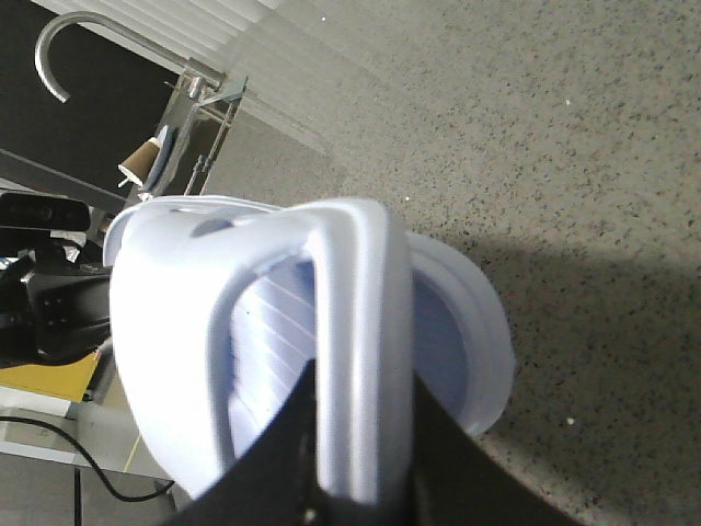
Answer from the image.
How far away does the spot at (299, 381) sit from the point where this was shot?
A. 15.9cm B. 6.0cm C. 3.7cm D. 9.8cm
D.

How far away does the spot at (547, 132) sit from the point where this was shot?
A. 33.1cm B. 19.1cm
A.

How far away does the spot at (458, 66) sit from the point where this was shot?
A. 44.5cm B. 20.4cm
A.

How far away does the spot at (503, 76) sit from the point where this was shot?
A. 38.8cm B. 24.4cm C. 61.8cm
A.

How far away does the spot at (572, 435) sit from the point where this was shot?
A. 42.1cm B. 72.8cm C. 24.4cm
C.

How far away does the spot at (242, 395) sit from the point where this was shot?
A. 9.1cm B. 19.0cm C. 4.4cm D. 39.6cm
B.

